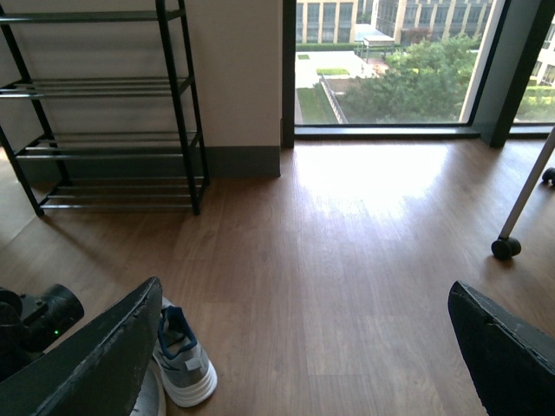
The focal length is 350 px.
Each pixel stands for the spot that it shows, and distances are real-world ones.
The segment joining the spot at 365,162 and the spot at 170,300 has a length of 94.3 centimeters.
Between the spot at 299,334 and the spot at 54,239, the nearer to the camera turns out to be the spot at 299,334.
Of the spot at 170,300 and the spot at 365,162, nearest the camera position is the spot at 170,300.
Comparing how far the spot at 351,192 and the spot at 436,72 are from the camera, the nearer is the spot at 351,192.
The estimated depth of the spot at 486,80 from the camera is 146.4 centimeters.
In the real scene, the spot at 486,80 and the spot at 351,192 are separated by 85.8 centimeters, point to point.
